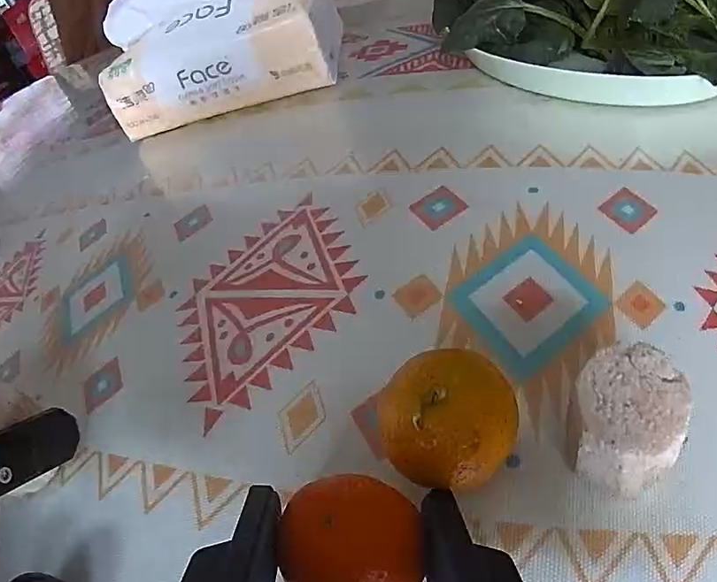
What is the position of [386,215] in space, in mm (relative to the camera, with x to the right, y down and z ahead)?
(11, -30, 210)

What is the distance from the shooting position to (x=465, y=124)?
242 mm

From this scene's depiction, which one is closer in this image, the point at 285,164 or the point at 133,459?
the point at 133,459

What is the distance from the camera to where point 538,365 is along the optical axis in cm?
14.8

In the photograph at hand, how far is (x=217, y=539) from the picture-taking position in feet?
0.450

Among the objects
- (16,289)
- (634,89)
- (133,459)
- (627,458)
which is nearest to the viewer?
(627,458)

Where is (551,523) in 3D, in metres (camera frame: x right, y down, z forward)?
(0.048, 0.055, 0.117)

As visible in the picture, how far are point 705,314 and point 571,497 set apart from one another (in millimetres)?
74

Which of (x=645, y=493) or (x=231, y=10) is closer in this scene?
(x=645, y=493)

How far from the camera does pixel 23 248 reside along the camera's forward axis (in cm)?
29.5

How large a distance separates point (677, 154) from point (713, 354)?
102mm

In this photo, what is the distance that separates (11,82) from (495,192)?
3.847 metres

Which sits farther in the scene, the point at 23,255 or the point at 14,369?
the point at 23,255

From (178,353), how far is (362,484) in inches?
4.17

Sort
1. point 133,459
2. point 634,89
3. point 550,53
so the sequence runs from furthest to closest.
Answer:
point 550,53 → point 634,89 → point 133,459

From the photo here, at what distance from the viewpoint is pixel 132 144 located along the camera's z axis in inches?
13.45

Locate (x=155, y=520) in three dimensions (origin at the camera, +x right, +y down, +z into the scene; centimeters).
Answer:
(-6.2, 6.8, 14.6)

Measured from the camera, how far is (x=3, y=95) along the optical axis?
2768mm

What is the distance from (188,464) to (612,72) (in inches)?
9.13

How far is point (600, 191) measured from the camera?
0.624 feet

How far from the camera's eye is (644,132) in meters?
0.209

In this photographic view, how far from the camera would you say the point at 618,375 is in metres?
0.105

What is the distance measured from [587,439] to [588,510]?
1.17 inches
